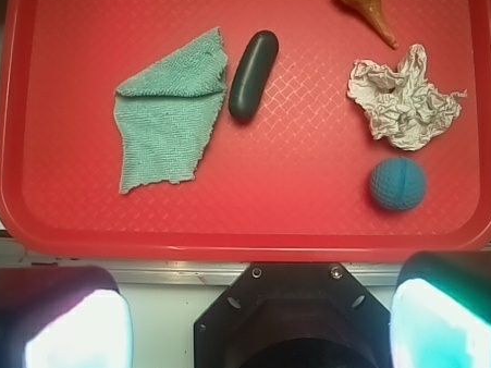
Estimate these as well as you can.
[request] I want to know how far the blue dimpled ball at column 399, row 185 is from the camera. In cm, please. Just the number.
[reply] 24.3
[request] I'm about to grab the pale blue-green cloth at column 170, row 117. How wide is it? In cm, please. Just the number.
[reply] 8.3
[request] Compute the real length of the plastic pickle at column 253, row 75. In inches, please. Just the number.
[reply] 2.7
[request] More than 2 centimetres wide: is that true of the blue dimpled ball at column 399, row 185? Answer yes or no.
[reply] Yes.
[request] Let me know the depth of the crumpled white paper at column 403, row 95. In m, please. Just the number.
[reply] 0.255
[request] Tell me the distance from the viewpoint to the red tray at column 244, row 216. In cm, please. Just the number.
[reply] 26.4
